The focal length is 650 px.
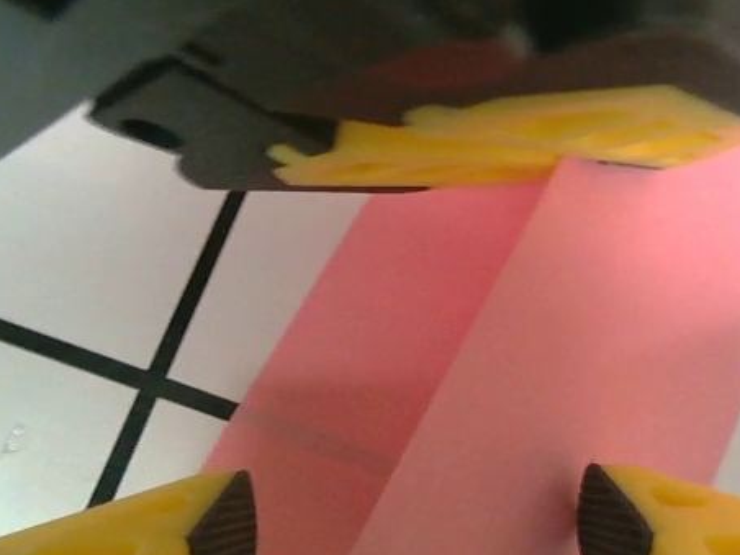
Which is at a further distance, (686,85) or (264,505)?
(264,505)

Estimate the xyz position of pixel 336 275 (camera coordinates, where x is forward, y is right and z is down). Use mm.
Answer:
(138, -7, 0)

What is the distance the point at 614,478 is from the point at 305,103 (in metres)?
0.063

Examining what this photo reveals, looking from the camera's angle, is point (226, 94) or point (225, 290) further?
point (225, 290)

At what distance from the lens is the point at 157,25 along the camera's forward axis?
0.120 ft

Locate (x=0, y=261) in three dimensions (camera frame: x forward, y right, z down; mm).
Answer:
(129, -72, -3)

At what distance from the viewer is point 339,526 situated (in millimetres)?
127

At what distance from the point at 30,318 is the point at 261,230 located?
47mm

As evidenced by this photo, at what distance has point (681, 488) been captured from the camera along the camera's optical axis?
3.09 inches

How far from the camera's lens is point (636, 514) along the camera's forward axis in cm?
7.2

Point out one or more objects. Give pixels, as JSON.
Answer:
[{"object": "paper", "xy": [667, 290]}]

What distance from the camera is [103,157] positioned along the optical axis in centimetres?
13.7

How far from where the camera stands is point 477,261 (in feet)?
0.467

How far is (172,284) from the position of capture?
133 mm

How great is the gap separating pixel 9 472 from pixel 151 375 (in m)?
0.029

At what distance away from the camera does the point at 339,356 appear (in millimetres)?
134
